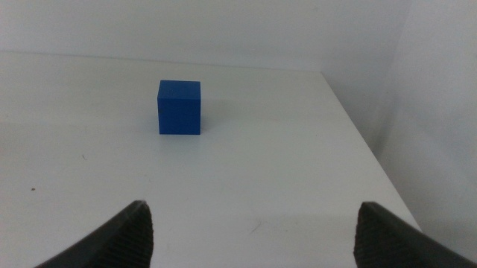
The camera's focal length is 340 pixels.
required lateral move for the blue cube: left
